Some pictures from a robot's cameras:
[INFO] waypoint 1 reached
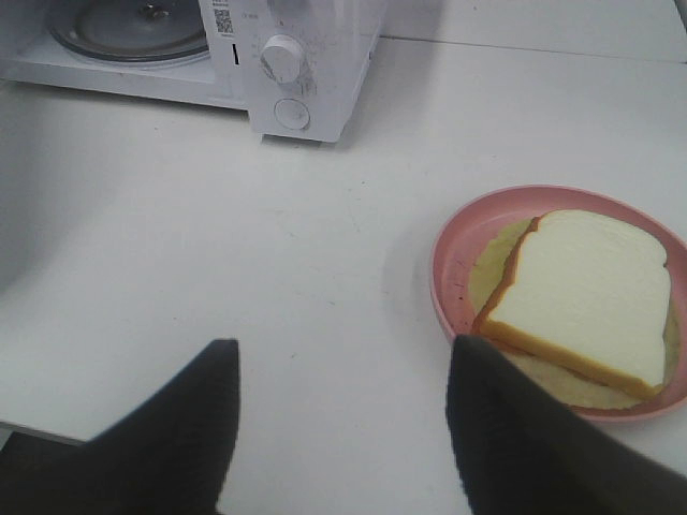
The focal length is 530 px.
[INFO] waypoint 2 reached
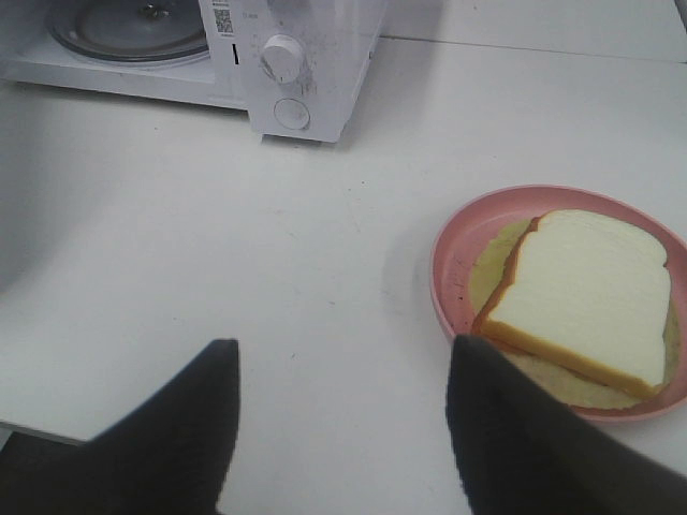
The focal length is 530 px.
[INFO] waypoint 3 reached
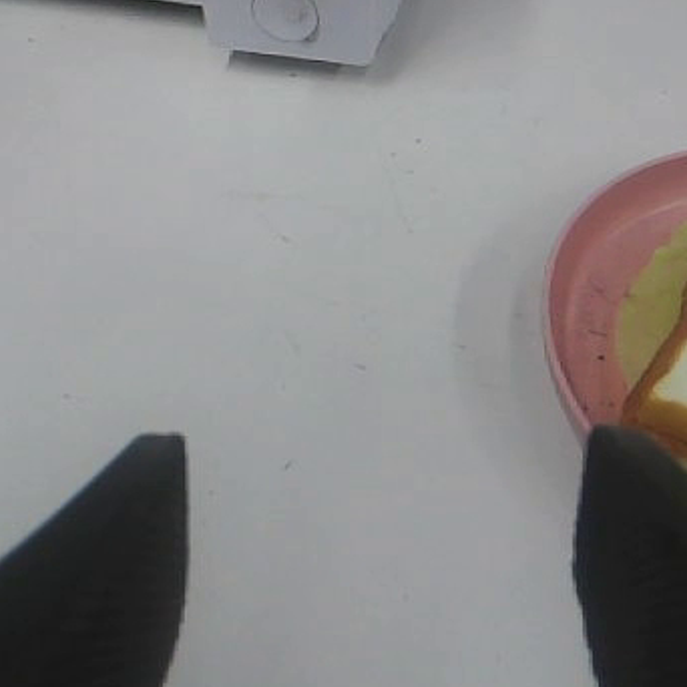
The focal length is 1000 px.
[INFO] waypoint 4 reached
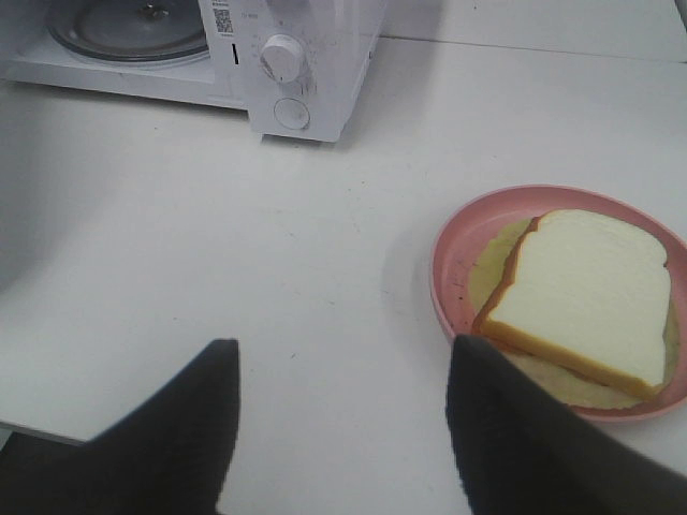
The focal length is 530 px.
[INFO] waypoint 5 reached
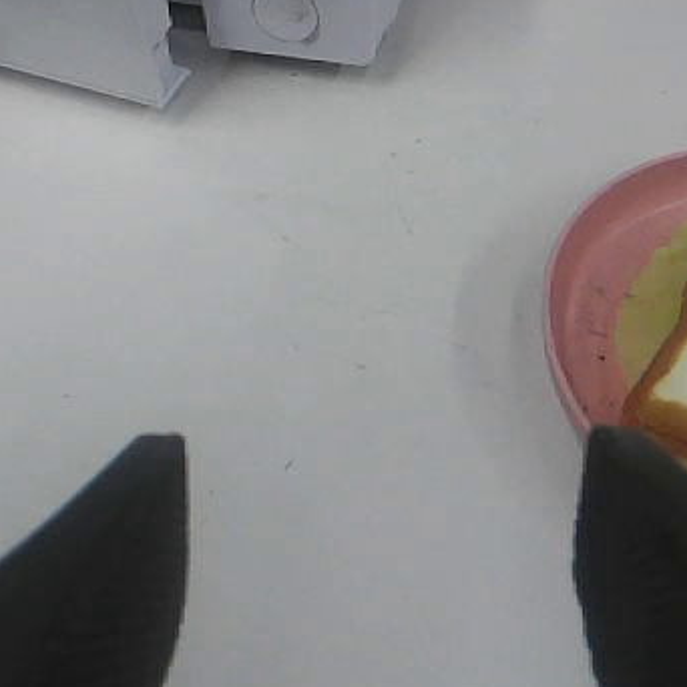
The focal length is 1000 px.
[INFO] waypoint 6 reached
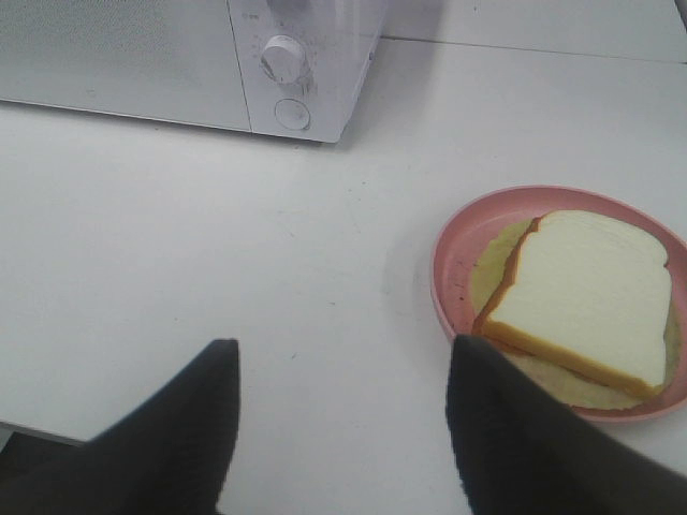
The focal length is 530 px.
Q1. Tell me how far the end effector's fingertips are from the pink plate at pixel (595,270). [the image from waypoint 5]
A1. 13.5 inches

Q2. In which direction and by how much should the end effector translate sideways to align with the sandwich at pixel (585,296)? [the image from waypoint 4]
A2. right 6.7 inches

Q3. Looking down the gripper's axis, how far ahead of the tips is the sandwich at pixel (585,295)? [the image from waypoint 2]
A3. 8.9 inches

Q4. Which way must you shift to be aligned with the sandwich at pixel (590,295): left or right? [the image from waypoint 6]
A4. right

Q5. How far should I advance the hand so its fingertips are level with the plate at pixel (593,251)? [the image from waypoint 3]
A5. 12.5 inches

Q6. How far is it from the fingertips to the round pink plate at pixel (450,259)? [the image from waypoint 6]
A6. 13.3 inches

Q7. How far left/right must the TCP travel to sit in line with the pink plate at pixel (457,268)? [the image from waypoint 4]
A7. right 4.0 inches

